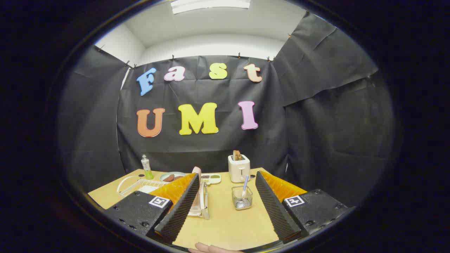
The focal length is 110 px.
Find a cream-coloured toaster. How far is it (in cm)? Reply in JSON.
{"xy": [239, 168], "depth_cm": 64.3}
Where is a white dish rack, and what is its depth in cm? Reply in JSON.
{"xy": [201, 205], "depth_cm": 29.7}
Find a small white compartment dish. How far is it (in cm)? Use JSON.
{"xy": [211, 178], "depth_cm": 71.2}
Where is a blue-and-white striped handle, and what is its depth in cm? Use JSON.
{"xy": [245, 185], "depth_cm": 43.1}
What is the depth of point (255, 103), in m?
1.069
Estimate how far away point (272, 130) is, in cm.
106.7
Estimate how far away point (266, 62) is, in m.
1.138
